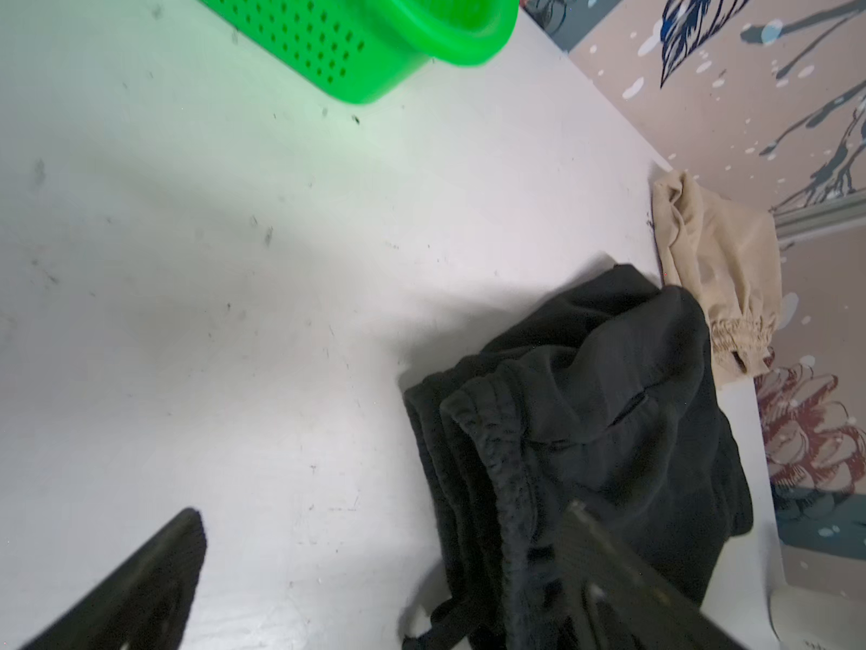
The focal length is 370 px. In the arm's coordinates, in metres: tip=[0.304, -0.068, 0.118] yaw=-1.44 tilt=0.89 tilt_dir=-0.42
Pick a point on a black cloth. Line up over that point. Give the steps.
Black cloth: at (581, 411)
Where the gripper would land: (257, 476)
Offset right in the image ≈ 0.158 m
Offset up in the image ≈ 0.029 m
Image right, in the arm's axes = (cos(yaw), sin(yaw)) = (cos(-1.44), sin(-1.44)) = (0.130, -0.991)
Image up, in the arm's axes = (-sin(yaw), cos(yaw)) = (0.991, 0.130)
Move = offset right × image right + offset up × image up = 0.158 × (0.130, -0.991) + 0.029 × (0.991, 0.130) = (0.049, -0.153) m
Target = tip + move = (0.304, -0.068) + (0.049, -0.153) = (0.353, -0.221) m
Distance to move = √(0.049² + (-0.153)²) = 0.161 m
Lined up to begin with (within 0.02 m)? 0.161 ≥ 0.02, so no
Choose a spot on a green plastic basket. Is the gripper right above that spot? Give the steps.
Green plastic basket: at (354, 46)
Where the gripper would land: (257, 476)
Offset right in the image ≈ 0.019 m
Offset up in the image ≈ 0.206 m
Image right, in the arm's axes = (cos(yaw), sin(yaw)) = (cos(-1.44), sin(-1.44)) = (0.130, -0.991)
Image up, in the arm's axes = (-sin(yaw), cos(yaw)) = (0.991, 0.130)
Move = offset right × image right + offset up × image up = 0.019 × (0.130, -0.991) + 0.206 × (0.991, 0.130) = (0.207, 0.008) m
Target = tip + move = (0.304, -0.068) + (0.207, 0.008) = (0.511, -0.060) m
Distance to move = √(0.207² + 0.008²) = 0.207 m
Lined up (within 0.02 m)? 0.207 ≥ 0.02, so no
